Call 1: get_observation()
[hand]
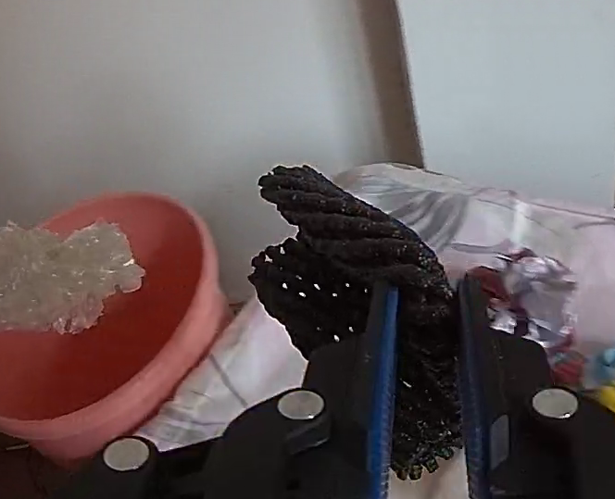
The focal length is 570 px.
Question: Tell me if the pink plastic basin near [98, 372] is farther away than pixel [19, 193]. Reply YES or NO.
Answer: NO

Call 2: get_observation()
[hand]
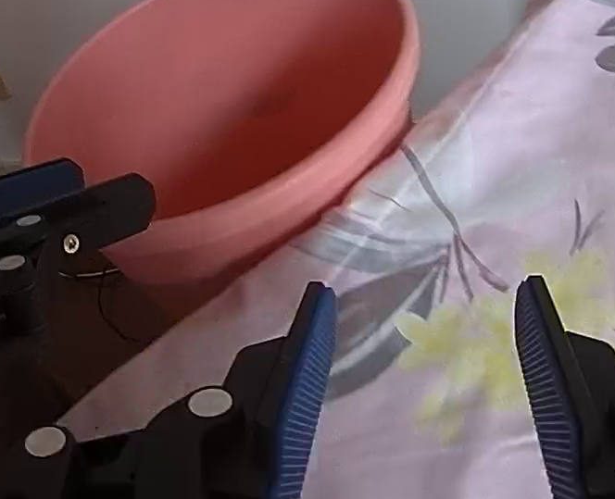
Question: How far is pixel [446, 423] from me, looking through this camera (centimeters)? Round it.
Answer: ~18 centimeters

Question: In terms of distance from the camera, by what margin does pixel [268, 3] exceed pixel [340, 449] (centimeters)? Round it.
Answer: ~17 centimeters

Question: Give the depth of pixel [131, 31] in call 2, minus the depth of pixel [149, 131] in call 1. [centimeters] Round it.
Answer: -43 centimeters

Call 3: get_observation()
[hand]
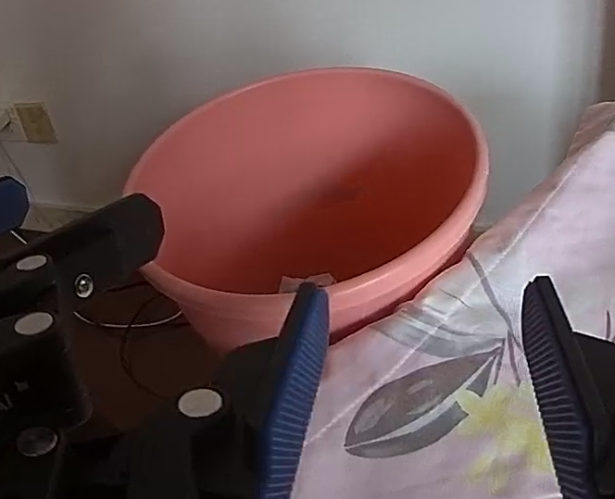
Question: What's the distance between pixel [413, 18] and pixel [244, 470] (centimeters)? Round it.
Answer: ~69 centimeters

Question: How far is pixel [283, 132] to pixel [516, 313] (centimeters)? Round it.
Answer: ~24 centimeters

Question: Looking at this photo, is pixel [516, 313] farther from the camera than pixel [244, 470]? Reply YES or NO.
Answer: YES

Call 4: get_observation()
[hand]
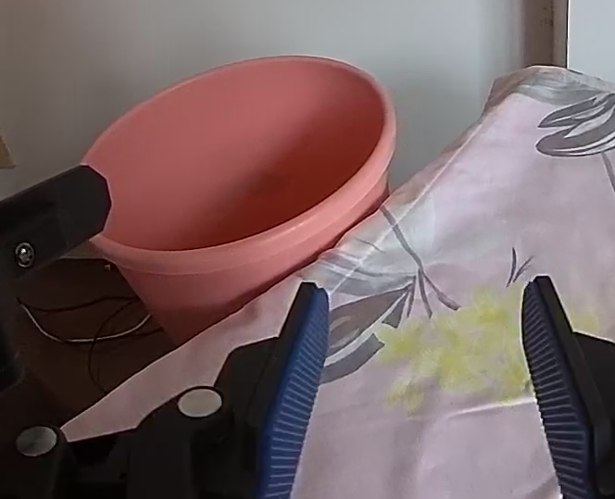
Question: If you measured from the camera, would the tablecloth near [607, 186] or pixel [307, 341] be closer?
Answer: pixel [307, 341]

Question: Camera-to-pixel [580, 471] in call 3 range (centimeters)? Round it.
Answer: ~7 centimeters

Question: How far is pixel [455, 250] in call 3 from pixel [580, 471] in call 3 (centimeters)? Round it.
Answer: ~22 centimeters

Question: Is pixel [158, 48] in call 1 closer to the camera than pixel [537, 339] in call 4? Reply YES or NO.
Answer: NO

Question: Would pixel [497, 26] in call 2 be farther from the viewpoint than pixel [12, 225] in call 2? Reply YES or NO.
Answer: YES

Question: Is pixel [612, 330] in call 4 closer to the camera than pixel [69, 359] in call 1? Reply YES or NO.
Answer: YES

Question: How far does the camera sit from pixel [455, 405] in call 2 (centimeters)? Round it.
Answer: ~18 centimeters

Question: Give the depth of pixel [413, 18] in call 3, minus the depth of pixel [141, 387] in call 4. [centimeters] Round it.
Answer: 41 centimeters

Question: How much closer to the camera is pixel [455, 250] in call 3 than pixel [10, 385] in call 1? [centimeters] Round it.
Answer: 12 centimeters

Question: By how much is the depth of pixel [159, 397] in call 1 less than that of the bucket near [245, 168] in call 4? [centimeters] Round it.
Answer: 17 centimeters

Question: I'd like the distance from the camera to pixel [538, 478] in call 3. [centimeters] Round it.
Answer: ~20 centimeters

